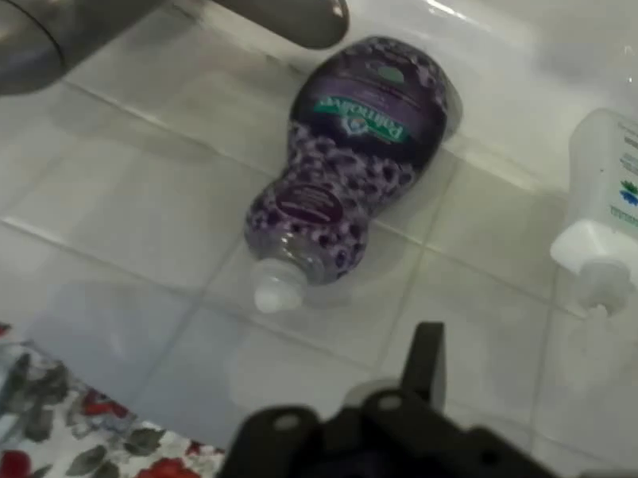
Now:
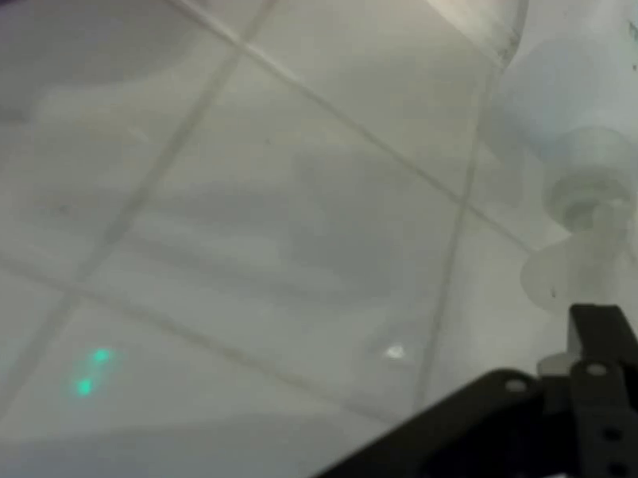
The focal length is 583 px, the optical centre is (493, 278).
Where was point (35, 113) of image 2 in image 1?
[351, 299]
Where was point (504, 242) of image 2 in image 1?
[581, 323]
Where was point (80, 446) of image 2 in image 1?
hidden
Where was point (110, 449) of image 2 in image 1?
hidden
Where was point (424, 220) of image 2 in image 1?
[529, 318]
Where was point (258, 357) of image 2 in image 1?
[451, 398]
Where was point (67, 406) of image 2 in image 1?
hidden
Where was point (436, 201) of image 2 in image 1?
[535, 306]
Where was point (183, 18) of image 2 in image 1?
[399, 240]
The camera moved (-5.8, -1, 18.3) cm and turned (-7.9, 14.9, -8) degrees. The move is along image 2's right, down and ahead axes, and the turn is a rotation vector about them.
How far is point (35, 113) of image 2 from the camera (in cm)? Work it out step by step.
Same point in image 1: (351, 299)
Lens distortion: small
Without the rotation = (351, 299) rotated by (7.9, -14.9, 8) degrees = (178, 182)
Shift in x = 178 − 35 = 143 px
Pixels from centre = 178 − 493 = -315 px
Depth = (focal length × move right − pixels from centre × move ahead) ÷ shift = (583 × (-5.8) − (-315) × 18.3) ÷ 143 = (-3381.4 − (-5764.5)) ÷ 143 = 2383.1 ÷ 143 = 16.7 cm
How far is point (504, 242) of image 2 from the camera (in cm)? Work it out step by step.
Same point in image 1: (581, 323)
Lens distortion: small
Without the rotation = (581, 323) rotated by (7.9, -14.9, 8) degrees = (427, 243)
Shift in x = 427 − 504 = -77 px
Pixels from centre = 427 − 493 = -66 px
Depth = (focal length × move right − pixels from centre × move ahead) ÷ shift = (583 × (-5.8) − (-66) × 18.3) ÷ (-77) = (-3381.4 − (-1207.8)) ÷ (-77) = -2173.6 ÷ (-77) = 28.2 cm
